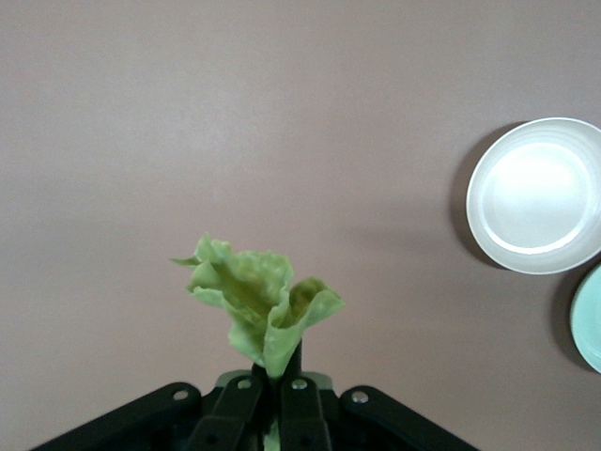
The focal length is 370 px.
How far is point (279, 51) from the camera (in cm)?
46.0
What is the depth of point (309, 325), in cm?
13.7
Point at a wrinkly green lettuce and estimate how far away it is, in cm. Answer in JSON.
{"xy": [247, 284], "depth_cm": 14.5}
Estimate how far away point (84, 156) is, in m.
0.497
